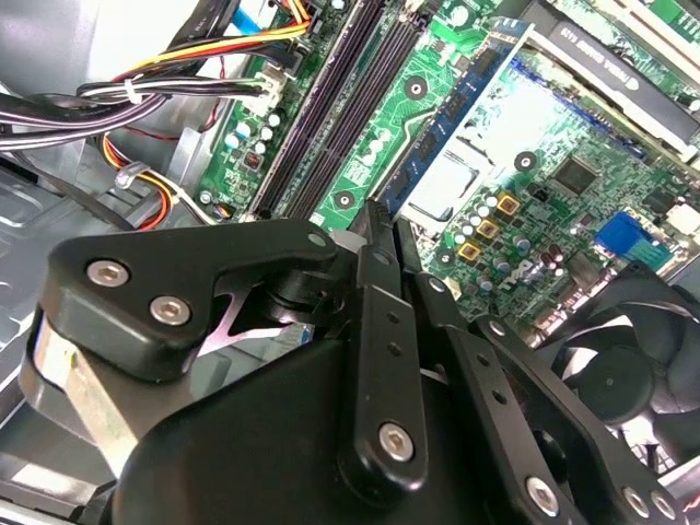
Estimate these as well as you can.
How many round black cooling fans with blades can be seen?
There is one, at the right side of the photo.

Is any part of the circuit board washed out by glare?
Yes, a bright reflection washes out part of the board near the upper right of the photo.

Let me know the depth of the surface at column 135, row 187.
244 millimetres

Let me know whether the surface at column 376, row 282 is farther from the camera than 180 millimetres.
no

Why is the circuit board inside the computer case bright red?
It's green, not red.

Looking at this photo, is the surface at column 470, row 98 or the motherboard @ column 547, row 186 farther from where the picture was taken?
the motherboard @ column 547, row 186

